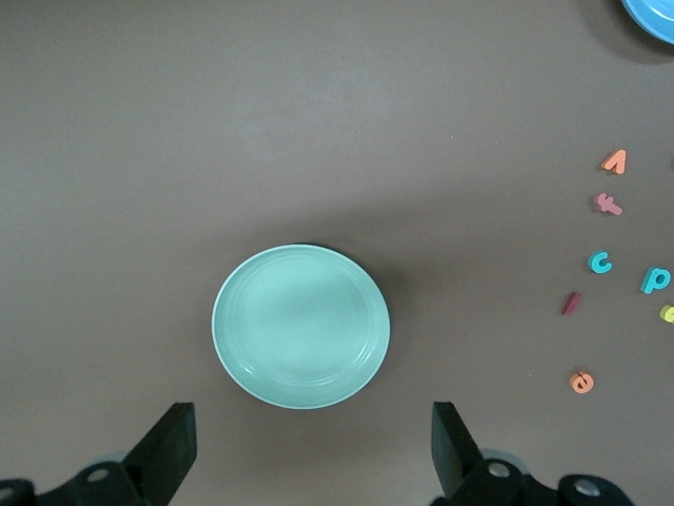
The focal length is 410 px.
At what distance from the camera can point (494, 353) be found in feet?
1.615

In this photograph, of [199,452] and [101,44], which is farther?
[199,452]

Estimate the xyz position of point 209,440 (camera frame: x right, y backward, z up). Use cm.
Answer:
(-16.6, -51.3, -23.0)

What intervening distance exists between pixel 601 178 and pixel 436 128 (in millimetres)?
193

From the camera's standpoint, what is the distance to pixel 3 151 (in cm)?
42.5

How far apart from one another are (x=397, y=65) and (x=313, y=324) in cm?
29.3

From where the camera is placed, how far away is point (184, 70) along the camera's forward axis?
41.0 cm

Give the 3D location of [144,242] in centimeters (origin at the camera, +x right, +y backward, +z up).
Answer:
(-21.7, -45.1, 1.6)

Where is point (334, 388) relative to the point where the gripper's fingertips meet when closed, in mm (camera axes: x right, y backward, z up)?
(3, -317, -92)

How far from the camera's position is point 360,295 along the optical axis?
0.462 meters

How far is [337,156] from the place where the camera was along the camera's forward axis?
1.423 feet

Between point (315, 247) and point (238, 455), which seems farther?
point (238, 455)

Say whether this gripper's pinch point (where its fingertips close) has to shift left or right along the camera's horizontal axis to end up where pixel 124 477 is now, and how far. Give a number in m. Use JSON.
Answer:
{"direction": "left", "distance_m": 0.045}

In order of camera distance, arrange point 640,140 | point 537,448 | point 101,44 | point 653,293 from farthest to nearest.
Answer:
point 537,448 > point 653,293 > point 640,140 > point 101,44

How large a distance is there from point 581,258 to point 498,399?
0.197 meters

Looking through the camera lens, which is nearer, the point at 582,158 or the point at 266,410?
the point at 582,158

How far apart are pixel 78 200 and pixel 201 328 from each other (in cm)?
19.3

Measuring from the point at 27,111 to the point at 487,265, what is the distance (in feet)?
1.695

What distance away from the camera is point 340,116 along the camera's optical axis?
0.424 meters

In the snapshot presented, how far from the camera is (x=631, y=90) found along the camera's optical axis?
0.423 meters

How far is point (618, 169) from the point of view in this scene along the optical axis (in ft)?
1.429

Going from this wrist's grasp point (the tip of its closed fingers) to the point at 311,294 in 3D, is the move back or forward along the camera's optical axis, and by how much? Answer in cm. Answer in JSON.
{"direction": "forward", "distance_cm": 30.1}

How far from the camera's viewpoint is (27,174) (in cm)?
43.1

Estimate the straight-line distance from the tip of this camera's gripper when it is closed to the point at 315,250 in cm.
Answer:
28.2

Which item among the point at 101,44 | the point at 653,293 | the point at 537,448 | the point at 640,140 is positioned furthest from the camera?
the point at 537,448

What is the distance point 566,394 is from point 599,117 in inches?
13.00

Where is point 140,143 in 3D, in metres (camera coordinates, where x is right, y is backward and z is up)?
(-0.210, -0.426, 0.120)
